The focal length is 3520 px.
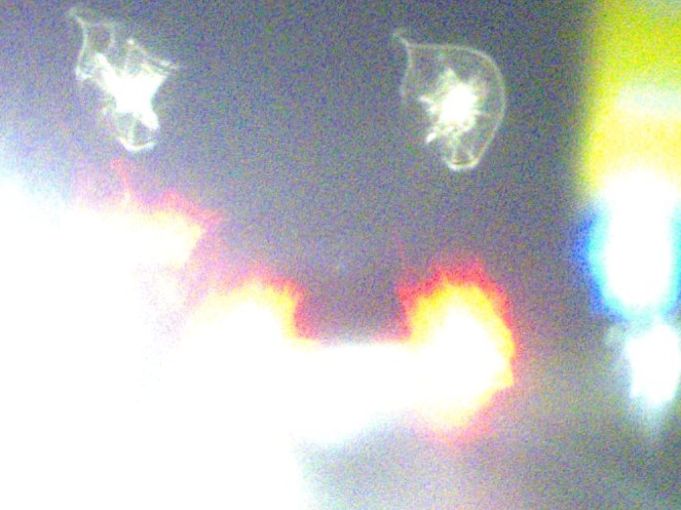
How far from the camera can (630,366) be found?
1605 inches

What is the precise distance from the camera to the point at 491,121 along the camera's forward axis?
1605 inches

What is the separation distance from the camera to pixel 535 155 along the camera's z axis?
40.7m

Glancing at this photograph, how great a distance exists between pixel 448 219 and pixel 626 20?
308 cm

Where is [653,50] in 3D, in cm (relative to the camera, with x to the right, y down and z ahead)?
(362, -235, 4059)

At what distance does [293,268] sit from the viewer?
845 inches

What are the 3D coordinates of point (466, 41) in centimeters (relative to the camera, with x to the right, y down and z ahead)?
(146, -245, 4076)

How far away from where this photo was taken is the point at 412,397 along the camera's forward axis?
21.3 metres

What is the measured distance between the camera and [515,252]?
40752mm

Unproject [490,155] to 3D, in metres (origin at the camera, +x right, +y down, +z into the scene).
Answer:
(1.74, -1.14, 40.77)

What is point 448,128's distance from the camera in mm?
40762

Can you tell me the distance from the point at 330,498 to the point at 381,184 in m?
19.8

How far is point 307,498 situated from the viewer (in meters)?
21.2

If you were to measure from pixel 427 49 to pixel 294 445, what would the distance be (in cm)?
1981

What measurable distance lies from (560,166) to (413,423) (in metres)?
19.6

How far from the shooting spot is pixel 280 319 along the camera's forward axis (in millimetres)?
21292
